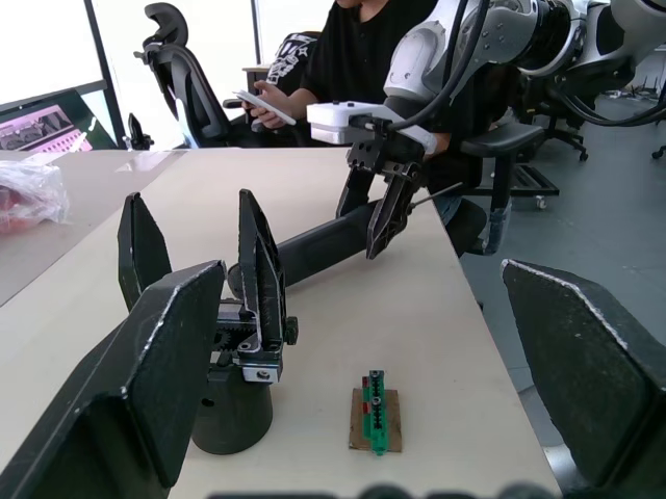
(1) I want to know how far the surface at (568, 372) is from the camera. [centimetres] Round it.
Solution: 7 cm
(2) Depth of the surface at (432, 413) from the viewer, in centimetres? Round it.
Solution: 23 cm
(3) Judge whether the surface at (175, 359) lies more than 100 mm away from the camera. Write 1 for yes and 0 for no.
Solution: 0
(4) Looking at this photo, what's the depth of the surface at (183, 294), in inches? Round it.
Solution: 3 in
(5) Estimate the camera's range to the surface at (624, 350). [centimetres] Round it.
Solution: 6 cm
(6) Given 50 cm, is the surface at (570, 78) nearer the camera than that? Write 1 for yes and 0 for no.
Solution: 1
